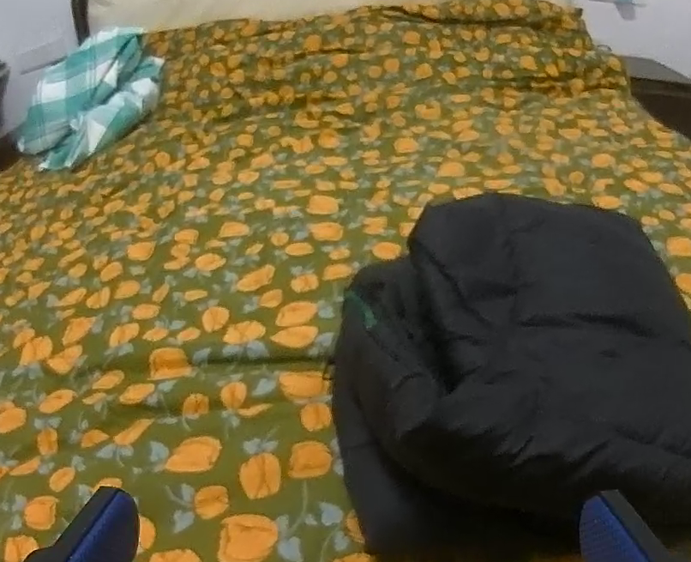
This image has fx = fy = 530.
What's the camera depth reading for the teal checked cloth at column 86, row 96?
~1.315m.
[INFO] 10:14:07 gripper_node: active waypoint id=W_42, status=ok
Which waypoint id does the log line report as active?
W_42
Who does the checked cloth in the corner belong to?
Can't tell from the photo.
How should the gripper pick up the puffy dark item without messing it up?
Grip it gently through several layers at once and lift slowly so it doesn't unfold.
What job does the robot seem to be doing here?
Probably folding or tidying fabric items on a bed.
